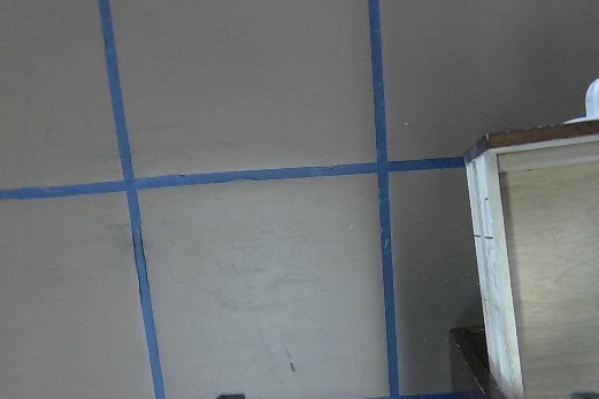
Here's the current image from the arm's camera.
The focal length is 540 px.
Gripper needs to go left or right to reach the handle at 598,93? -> Right
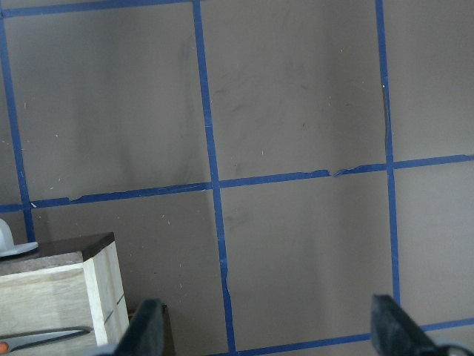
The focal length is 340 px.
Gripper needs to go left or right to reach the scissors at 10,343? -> Left
